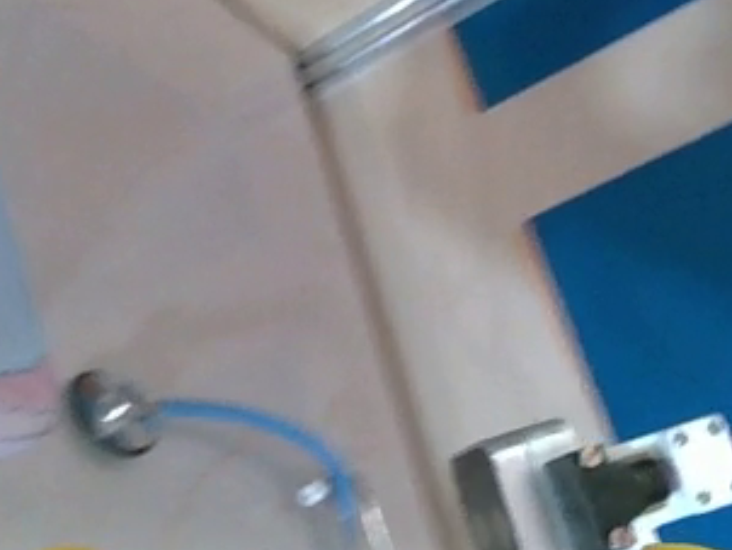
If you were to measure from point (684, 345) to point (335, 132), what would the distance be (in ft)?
1.222

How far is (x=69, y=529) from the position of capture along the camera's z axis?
1.261 ft

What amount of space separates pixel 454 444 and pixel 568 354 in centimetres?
11.9

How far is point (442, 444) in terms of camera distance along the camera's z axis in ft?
2.591

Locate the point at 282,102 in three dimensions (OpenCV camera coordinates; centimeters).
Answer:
(-7.0, -14.4, 79.4)

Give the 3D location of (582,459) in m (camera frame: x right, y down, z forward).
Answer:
(0.050, 0.043, 0.224)

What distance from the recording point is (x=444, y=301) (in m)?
0.818

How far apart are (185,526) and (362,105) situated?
54.2cm

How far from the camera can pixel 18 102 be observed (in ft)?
1.562

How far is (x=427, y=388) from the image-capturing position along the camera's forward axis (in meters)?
0.806

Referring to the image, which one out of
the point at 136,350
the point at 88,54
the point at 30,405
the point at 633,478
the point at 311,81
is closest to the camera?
the point at 633,478

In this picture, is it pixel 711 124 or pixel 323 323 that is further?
pixel 711 124

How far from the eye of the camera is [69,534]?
0.383 m

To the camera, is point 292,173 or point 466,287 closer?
point 292,173

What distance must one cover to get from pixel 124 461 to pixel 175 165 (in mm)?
220

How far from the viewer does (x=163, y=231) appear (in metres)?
0.546

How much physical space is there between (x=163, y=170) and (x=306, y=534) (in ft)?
0.753

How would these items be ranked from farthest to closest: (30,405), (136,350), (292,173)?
(292,173)
(136,350)
(30,405)

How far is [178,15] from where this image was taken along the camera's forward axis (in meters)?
0.689

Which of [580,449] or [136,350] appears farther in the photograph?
[136,350]

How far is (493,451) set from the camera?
23.1 centimetres

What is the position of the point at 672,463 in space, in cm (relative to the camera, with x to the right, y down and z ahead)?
(7.1, 4.4, 22.3)
